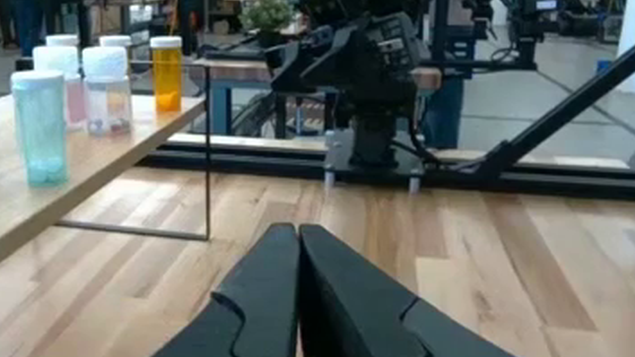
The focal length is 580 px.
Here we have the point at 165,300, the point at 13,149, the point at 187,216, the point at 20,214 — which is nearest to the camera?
the point at 20,214

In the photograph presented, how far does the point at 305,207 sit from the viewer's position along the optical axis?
0.69 metres

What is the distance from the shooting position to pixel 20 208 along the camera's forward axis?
286 millimetres

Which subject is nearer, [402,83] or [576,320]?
[576,320]

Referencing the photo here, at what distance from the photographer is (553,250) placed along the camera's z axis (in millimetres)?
610

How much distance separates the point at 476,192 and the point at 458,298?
0.28m

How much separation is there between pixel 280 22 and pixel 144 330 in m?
1.78

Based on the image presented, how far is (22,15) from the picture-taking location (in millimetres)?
4078

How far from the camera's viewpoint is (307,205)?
0.70m

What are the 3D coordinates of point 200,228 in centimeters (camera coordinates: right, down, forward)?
(-12.8, 5.4, 62.1)

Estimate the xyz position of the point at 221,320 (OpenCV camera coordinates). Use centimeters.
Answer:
(-1.1, 1.7, 6.8)

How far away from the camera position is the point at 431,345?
66 mm

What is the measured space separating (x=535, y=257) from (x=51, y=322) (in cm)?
44.8

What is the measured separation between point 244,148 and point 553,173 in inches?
16.34

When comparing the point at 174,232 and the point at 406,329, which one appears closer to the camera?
the point at 406,329

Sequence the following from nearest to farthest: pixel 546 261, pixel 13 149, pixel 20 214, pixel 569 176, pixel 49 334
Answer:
pixel 20 214, pixel 13 149, pixel 49 334, pixel 546 261, pixel 569 176

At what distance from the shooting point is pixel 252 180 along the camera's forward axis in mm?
776

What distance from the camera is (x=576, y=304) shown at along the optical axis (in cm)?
51.3

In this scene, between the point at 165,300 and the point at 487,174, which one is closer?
the point at 165,300

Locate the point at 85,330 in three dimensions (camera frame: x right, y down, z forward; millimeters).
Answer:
(-178, 117, 432)

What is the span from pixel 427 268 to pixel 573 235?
18.7 centimetres

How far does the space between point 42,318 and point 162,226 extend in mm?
194

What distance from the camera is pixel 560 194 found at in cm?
75.6
